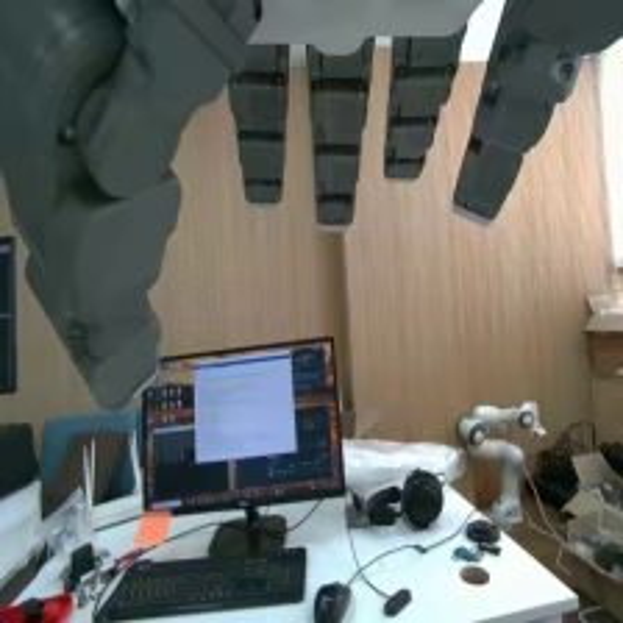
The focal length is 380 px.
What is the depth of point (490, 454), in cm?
245.8
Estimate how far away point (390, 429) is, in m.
2.52
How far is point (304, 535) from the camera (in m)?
1.02
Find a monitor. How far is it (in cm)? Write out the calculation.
Pixel: (248, 429)
Endpoints: (145, 456), (339, 443)
Size in pixels = √((339 − 145)² + (456 − 443)²) = 194 px
True size ≈ 52.4 cm
Depth = focal length × true size ÷ size in pixels = 380 × 52.4 ÷ 194 = 102.6 cm
